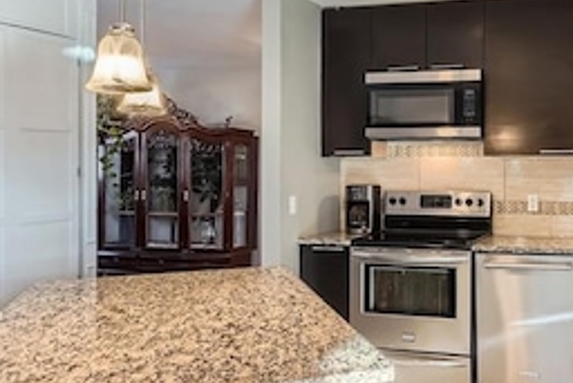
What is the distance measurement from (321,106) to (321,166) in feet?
1.31

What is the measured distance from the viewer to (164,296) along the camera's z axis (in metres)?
2.17

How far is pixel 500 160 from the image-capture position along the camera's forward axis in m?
3.90

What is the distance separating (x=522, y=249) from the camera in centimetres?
331

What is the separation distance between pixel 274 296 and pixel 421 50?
229cm

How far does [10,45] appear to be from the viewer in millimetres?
3635

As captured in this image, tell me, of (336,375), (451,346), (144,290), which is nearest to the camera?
(336,375)

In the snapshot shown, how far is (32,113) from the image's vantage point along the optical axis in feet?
12.3

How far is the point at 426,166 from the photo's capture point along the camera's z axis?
4.12m

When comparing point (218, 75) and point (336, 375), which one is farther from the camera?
point (218, 75)

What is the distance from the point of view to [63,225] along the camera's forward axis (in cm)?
397

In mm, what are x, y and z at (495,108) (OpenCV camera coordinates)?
(1273, -504, 3608)

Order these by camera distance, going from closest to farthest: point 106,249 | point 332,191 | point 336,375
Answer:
point 336,375 < point 332,191 < point 106,249

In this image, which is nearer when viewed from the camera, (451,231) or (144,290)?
(144,290)

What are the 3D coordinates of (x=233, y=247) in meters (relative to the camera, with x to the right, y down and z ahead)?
(-0.40, 0.49, 5.86)

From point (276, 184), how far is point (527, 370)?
1.77 meters

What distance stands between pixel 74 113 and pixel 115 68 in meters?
2.20

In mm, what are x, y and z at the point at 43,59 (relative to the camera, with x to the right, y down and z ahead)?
(-1261, -733, 3794)

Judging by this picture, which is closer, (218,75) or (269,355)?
(269,355)

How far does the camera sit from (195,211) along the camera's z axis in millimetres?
5953

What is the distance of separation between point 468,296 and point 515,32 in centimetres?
161

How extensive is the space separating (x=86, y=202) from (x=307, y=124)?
1.36 m

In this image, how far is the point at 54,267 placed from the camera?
12.9 ft
